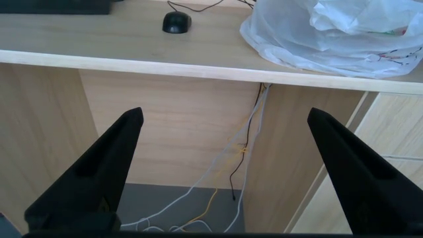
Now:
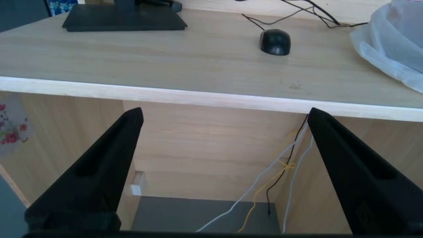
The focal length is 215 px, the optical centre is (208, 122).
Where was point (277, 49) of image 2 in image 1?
[172, 28]
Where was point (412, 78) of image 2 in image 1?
[262, 49]
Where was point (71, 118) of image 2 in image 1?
[19, 91]
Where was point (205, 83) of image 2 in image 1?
[79, 49]
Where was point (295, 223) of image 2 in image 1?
[250, 206]
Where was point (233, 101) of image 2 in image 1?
[93, 62]
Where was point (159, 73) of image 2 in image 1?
[48, 42]
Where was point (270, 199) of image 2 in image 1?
[235, 186]
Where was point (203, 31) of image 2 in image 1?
[125, 15]
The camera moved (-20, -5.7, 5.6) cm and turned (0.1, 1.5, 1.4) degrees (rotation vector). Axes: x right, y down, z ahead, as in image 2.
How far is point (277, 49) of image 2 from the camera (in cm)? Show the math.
In image 1: (172, 28)
Lens distortion: small
Without the rotation = (172, 28) rotated by (-0.1, -1.5, -1.4) degrees = (164, 29)
Disparity in x = 164 − 277 = -113 px
Pixels from centre = 164 − 208 = -44 px
Depth = (focal length × move right − pixels from centre × move ahead) / disparity = (215 × (-20) − (-44) × 5.6) / (-113) = (-4300 − (-246.4)) / (-113) = -4053.6 / (-113) = 35.9 cm
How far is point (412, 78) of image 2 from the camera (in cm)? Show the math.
In image 1: (262, 49)
Lens distortion: too large to triangulate
Depth by eye ≈ 27.9 cm
